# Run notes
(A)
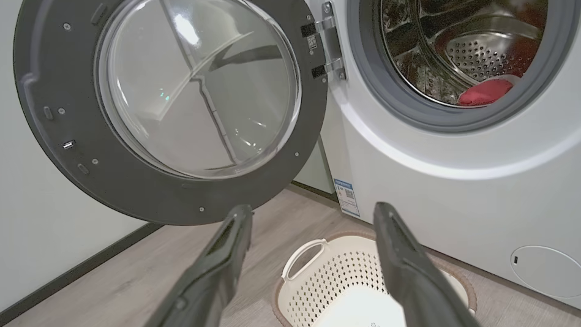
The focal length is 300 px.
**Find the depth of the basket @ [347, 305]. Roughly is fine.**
Approximately 62 cm.

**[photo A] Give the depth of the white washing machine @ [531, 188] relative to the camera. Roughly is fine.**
Approximately 42 cm.

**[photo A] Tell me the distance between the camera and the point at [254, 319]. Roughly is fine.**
Approximately 67 cm.

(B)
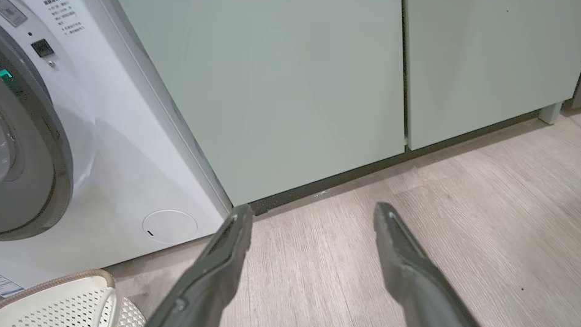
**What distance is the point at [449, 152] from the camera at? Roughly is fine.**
Approximately 77 cm.

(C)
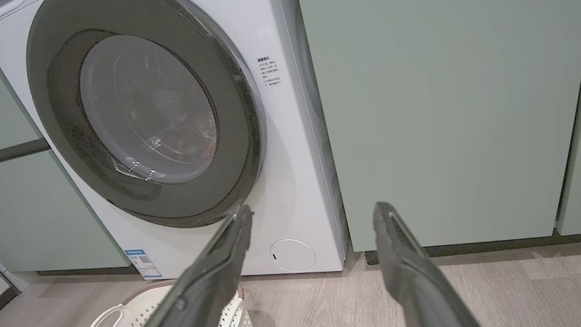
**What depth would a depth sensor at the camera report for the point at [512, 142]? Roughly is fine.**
Approximately 51 cm.

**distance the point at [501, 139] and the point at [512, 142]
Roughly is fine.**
Approximately 2 cm.

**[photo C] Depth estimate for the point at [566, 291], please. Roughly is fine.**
Approximately 55 cm.

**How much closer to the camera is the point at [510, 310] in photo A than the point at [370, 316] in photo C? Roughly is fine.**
12 cm.

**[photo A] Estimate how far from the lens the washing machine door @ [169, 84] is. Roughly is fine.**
Approximately 43 cm.

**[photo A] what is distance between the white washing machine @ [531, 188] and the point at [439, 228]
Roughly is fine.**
Approximately 22 cm.

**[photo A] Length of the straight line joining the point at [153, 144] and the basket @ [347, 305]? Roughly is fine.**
Approximately 49 cm.

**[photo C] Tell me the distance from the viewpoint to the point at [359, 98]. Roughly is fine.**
Approximately 52 cm.

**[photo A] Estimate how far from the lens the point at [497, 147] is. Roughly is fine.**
Approximately 44 cm.

